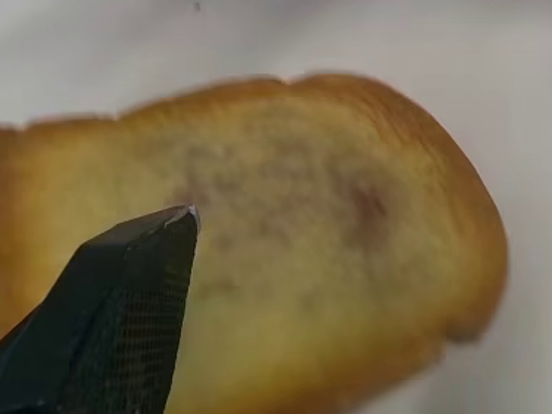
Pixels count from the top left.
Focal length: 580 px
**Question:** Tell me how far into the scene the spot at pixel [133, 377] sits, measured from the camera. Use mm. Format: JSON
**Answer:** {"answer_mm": 76}

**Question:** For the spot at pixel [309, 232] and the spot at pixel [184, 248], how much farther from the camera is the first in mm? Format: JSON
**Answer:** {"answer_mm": 62}

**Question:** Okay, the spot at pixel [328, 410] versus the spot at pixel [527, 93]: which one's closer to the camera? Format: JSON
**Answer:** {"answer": "spot at pixel [328, 410]"}

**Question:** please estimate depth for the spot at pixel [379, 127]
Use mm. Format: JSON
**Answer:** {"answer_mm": 183}

